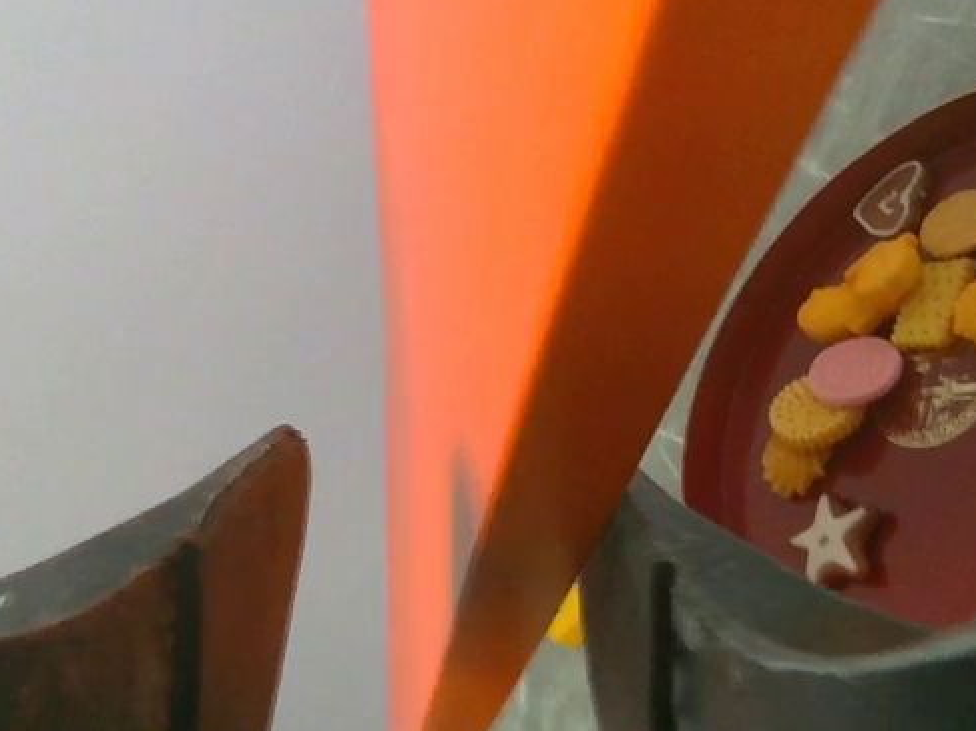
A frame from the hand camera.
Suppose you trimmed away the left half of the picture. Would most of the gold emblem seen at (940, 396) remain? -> yes
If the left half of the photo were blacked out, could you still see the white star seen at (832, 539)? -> yes
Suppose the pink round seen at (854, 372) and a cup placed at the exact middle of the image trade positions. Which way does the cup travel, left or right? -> right
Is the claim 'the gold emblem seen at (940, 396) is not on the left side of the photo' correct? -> yes
